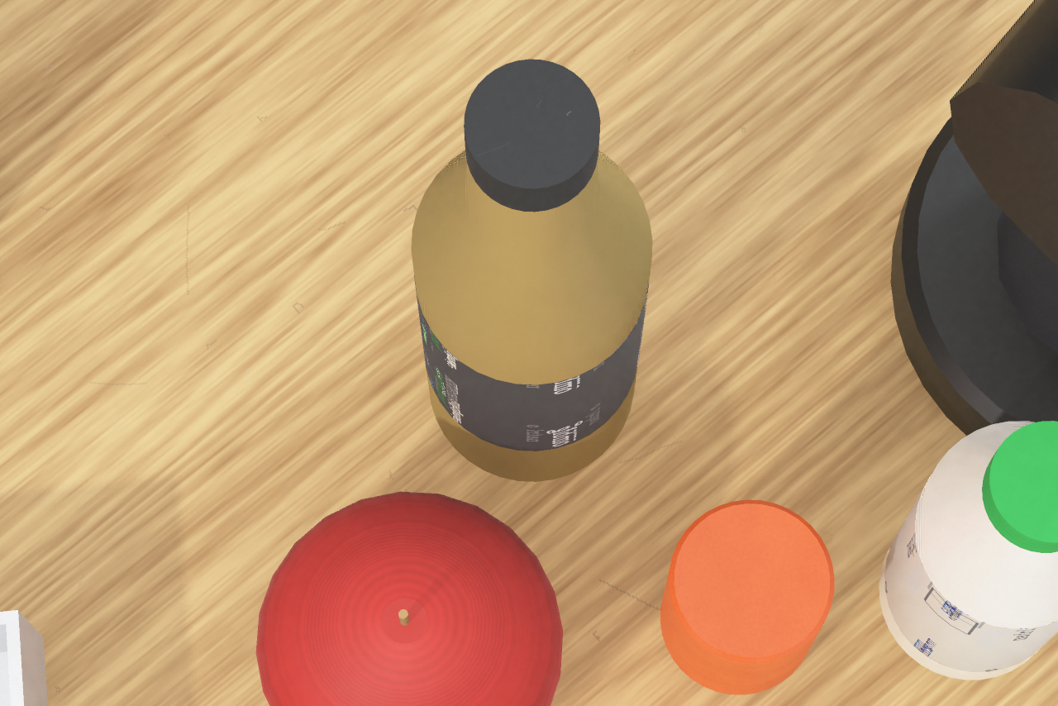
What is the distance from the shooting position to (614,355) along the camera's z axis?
31.27 inches

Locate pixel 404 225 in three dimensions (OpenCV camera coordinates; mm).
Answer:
(-37, -38, 919)

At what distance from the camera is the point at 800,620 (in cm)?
82.8

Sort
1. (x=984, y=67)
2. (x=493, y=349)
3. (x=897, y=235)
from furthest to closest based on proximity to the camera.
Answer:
(x=897, y=235) → (x=493, y=349) → (x=984, y=67)

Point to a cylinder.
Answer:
(745, 596)

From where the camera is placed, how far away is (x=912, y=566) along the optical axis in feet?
2.69

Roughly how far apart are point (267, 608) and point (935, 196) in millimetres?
223

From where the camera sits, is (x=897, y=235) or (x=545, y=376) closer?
(x=545, y=376)

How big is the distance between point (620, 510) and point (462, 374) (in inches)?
4.42

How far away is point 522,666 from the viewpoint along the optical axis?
821 millimetres

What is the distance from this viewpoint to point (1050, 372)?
0.87m

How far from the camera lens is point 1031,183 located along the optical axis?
0.74 m

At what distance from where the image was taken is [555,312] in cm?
75.0

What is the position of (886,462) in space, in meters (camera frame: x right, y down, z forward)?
(0.103, 0.032, 0.901)

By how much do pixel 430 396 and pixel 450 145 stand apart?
80mm

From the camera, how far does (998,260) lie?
880 millimetres

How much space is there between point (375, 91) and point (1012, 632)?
10.20 inches

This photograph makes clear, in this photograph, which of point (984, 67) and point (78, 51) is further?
point (78, 51)
